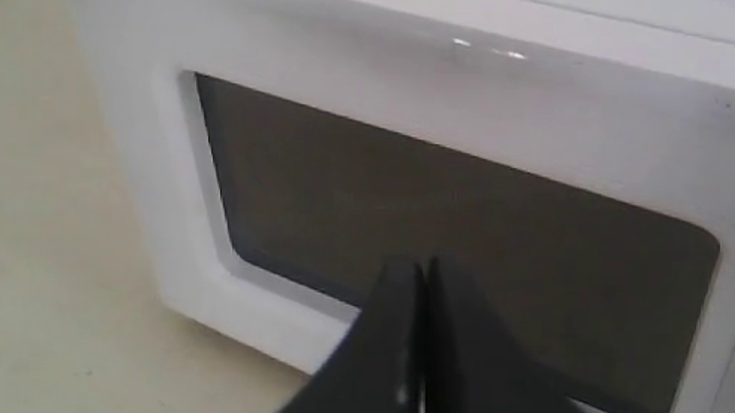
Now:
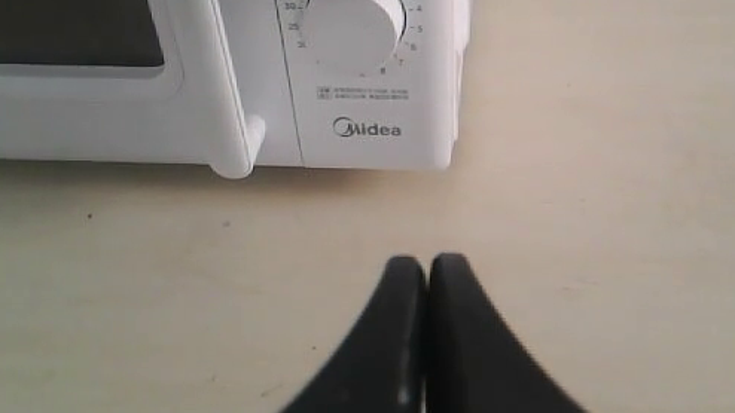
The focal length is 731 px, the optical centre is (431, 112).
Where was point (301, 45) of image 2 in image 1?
out of view
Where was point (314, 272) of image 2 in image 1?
out of view
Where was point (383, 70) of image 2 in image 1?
out of view
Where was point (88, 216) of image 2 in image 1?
out of view
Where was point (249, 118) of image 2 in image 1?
out of view
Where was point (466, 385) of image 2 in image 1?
on the gripper
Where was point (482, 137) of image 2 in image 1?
out of view
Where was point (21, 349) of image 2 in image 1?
out of view
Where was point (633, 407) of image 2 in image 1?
out of view
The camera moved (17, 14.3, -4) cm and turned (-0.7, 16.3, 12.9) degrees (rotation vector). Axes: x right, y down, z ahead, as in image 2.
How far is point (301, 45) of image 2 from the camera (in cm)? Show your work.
Match in image 1: out of view, so can't triangulate
Estimated depth ≈ 34.7 cm
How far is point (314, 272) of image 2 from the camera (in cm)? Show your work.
Match in image 1: out of view, so can't triangulate
Estimated depth ≈ 35.6 cm
